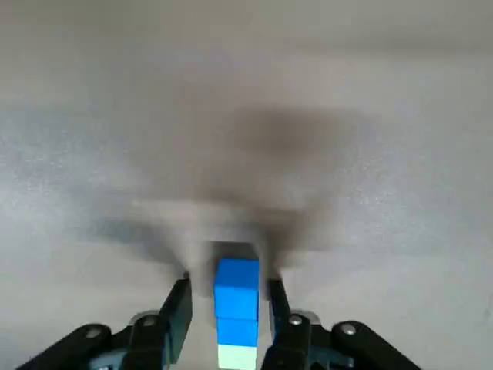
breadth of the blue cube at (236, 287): 19 millimeters
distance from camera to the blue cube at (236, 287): 128 millimeters
